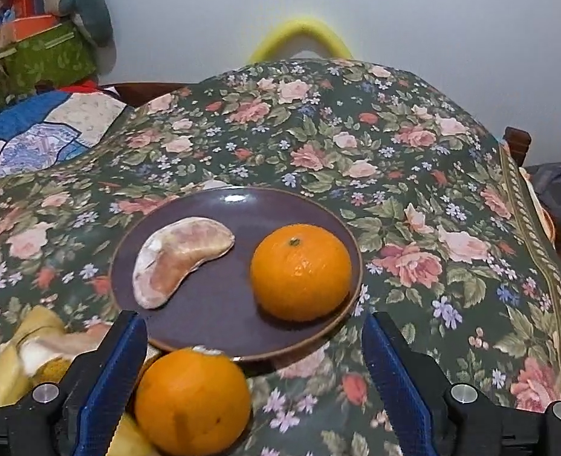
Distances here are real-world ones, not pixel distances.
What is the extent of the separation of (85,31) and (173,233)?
61.05 inches

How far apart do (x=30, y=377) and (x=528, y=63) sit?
5.413 ft

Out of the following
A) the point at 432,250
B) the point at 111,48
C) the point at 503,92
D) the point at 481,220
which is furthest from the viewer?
the point at 111,48

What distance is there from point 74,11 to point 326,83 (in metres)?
1.368

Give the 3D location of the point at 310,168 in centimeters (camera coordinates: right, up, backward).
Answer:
(3.7, 7.2, -45.2)

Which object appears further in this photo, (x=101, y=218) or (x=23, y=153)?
(x=23, y=153)

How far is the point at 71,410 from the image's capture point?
0.210 ft

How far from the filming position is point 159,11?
1334 millimetres

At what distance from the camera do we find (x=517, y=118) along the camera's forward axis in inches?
50.99

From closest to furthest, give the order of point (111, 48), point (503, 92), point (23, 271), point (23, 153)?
point (23, 271)
point (23, 153)
point (503, 92)
point (111, 48)

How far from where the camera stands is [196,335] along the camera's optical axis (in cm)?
23.4

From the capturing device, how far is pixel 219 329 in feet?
0.794

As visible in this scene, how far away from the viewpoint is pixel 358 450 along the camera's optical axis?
0.181 meters

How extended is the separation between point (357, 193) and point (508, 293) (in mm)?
186

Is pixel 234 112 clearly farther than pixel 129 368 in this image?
Yes

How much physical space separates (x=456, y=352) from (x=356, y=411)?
9.3 centimetres

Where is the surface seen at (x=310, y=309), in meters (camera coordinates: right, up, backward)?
(0.019, -0.050, -0.228)

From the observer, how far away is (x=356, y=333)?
24.2 centimetres

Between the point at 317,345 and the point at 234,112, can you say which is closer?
the point at 317,345

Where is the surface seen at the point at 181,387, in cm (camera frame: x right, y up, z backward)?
(-4.6, -7.7, -16.3)

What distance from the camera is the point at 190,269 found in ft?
0.941

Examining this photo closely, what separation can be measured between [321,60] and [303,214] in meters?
0.424

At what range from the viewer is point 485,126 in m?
1.358
